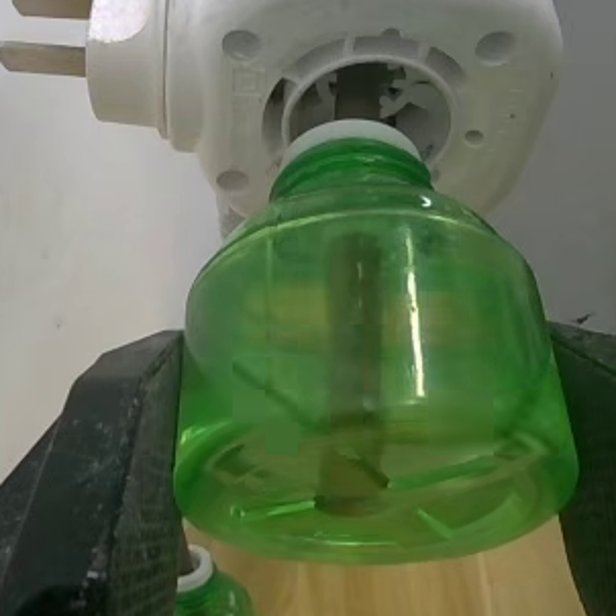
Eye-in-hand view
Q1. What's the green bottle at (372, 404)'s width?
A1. Around 39mm across.

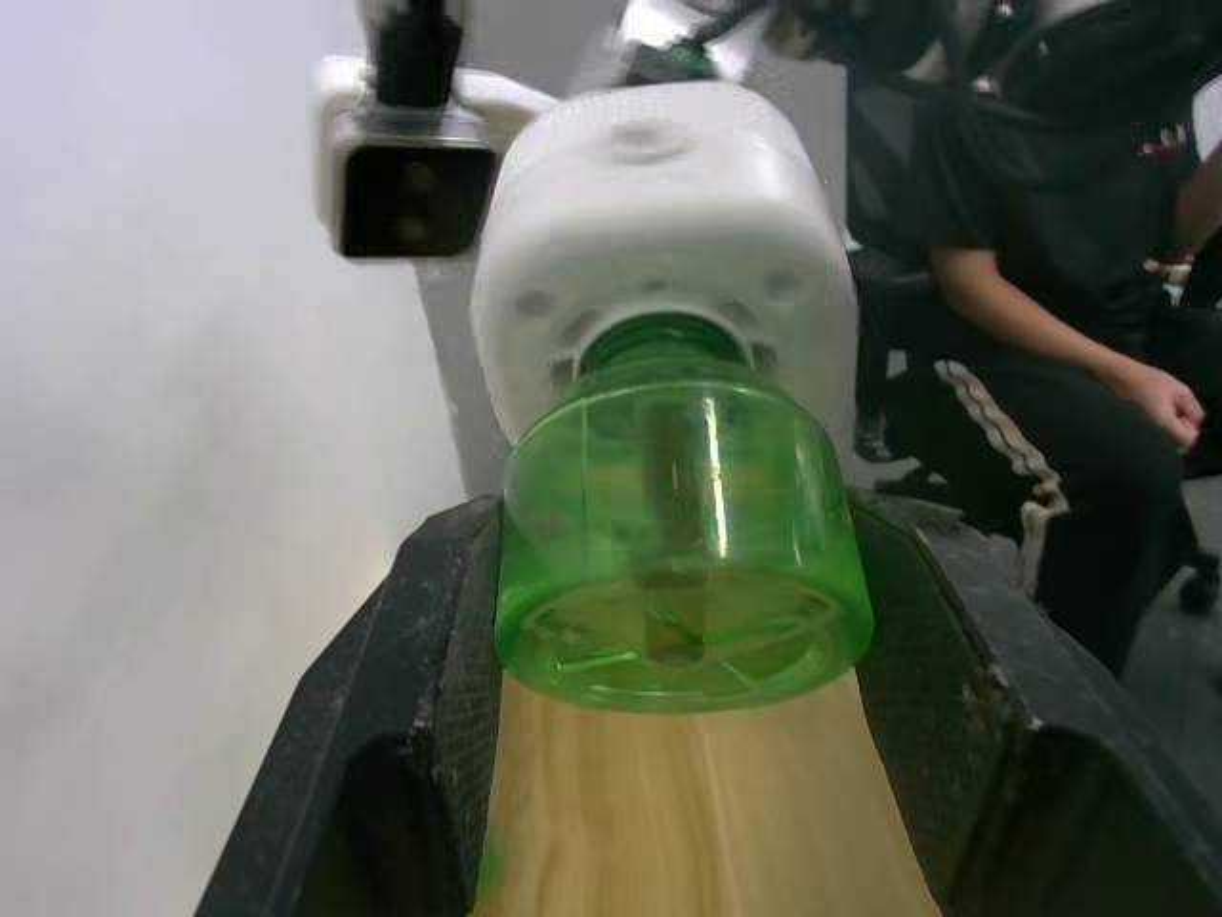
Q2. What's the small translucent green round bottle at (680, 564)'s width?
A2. Around 40mm across.

